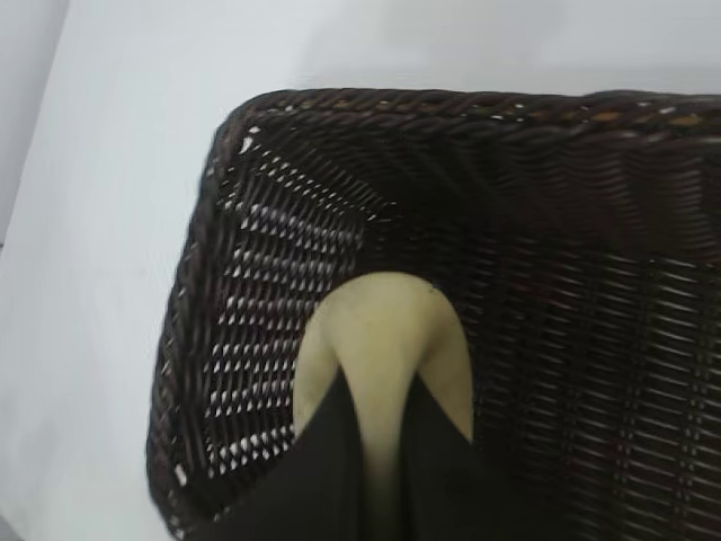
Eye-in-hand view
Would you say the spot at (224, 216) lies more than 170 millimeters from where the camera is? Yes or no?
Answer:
Yes
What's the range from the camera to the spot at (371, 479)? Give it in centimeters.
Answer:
Roughly 9.0 centimeters from the viewpoint.
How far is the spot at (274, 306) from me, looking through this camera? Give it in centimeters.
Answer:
Estimated at 29.2 centimeters.
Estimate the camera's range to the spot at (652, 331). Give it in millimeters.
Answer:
Its depth is about 237 millimeters.
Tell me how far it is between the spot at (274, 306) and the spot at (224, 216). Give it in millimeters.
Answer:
That's roughly 53 millimeters.
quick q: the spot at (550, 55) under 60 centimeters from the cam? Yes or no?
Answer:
Yes
